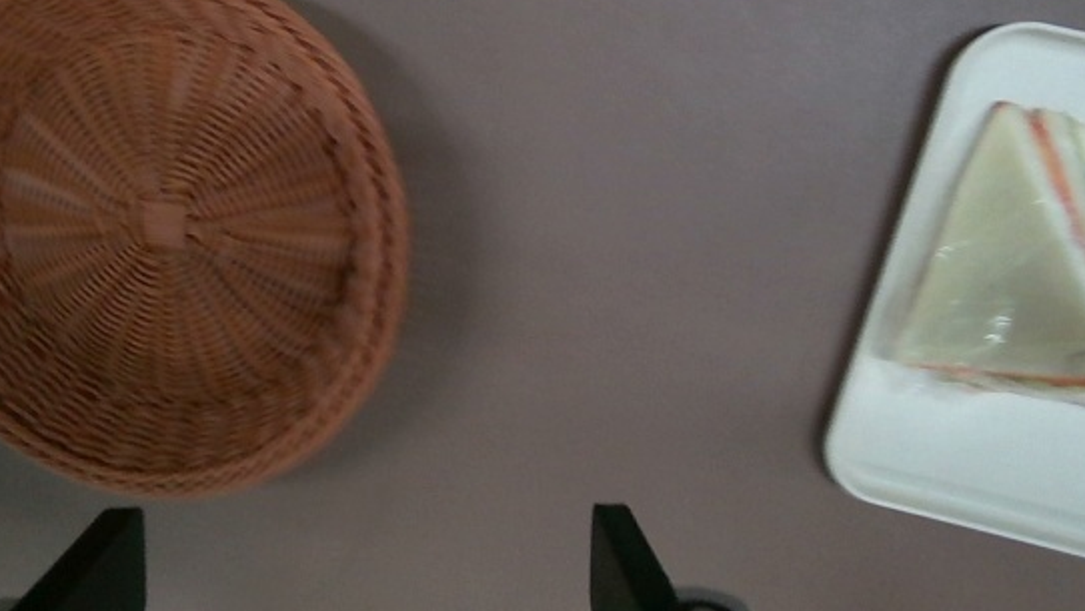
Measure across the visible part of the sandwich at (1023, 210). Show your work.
Real size ≈ 14.9 cm
Opposite edges: (993, 390), (1041, 111)
Size in pixels = √((1041 - 993)² + (390 - 111)²) = 283 px
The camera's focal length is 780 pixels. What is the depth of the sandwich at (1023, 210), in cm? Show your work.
Depth = focal length · real size / size in pixels = 780 · 14.9 / 283 = 41.1 cm
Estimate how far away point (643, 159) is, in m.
0.420
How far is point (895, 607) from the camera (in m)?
0.445
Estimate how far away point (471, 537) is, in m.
0.468
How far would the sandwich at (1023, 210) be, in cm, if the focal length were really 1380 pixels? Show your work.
Depth = focal length · real size / size in pixels = 1380 · 14.9 / 283 = 72.7 cm
